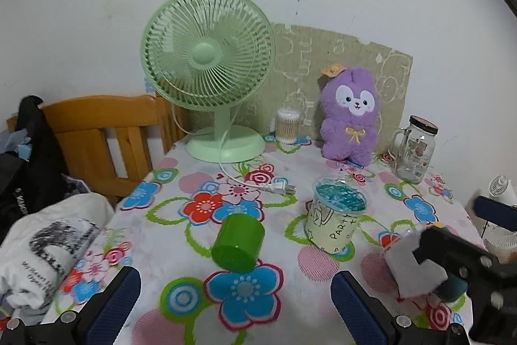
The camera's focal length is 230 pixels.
Depth comparison of the green fan @ 210,66 and the green cup @ 238,246: the farther is the green fan.
Measured in 3D, the distance from the flowered tablecloth @ 172,338 to the wooden chair @ 96,114 is 661mm.
Between the wooden chair @ 96,114 and the flowered tablecloth @ 172,338, the nearer to the camera turns out to be the flowered tablecloth.
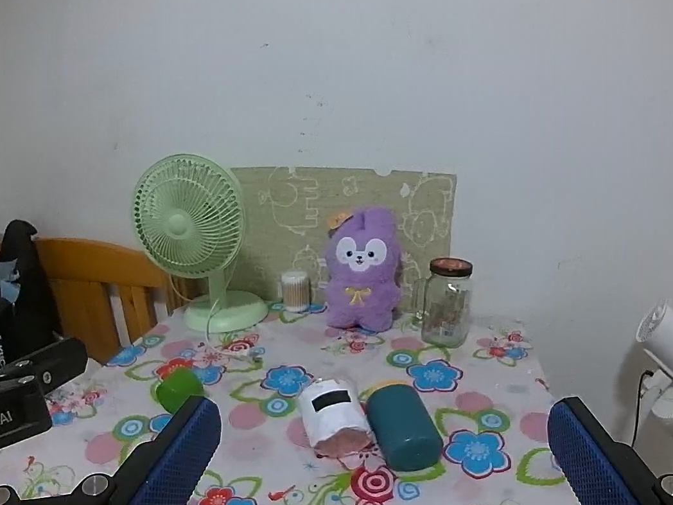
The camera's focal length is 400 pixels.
Measured in 3D, the distance from the white wrapped cup @ 337,414 to the dark teal cup @ 404,427 is 73mm.
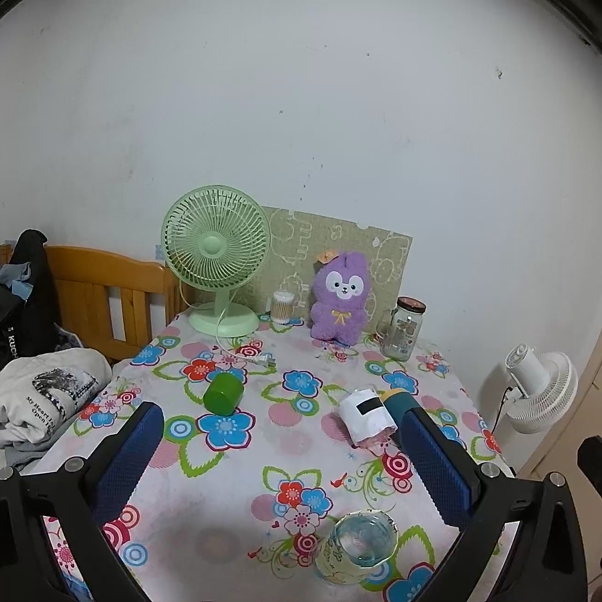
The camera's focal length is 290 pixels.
Measured in 3D, the distance from the cotton swab jar @ 280,307 to the purple plush @ 339,295 is 158mm.
